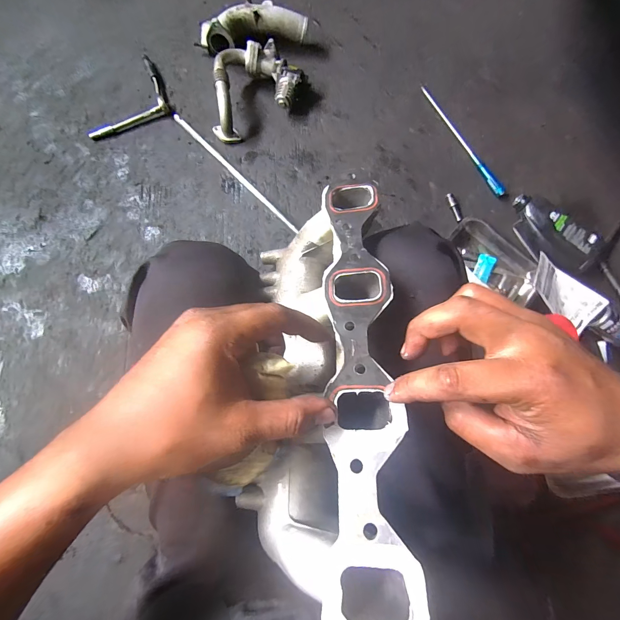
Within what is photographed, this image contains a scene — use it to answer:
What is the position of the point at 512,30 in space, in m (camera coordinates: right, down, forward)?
(0.647, -0.896, 0.984)

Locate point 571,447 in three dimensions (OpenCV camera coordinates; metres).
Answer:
(0.147, 0.078, 0.173)

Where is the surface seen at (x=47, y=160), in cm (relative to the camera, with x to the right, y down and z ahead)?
(-70.5, -40.2, 82.7)

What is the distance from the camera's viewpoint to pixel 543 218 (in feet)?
2.514

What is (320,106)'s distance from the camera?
887mm

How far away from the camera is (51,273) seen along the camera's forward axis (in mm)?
763

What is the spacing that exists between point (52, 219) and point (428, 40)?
121.7 cm

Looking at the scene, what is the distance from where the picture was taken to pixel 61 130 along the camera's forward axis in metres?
0.841

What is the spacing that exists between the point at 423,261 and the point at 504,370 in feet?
0.498

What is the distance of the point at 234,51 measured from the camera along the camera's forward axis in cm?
81.8

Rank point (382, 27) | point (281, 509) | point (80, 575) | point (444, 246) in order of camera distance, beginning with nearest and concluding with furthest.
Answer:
point (281, 509), point (444, 246), point (80, 575), point (382, 27)

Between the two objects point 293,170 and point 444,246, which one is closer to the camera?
point 444,246

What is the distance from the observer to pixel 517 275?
768 mm

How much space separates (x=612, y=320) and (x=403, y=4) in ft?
3.638

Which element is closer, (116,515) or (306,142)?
(116,515)

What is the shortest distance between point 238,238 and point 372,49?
0.729 metres

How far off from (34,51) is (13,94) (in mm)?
173

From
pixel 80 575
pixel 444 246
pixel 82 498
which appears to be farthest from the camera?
pixel 80 575

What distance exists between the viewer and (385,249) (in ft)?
1.015

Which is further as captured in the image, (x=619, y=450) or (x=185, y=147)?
(x=185, y=147)

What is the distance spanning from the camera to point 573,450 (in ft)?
0.570

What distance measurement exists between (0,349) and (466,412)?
971 mm

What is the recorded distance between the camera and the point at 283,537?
24.1 centimetres
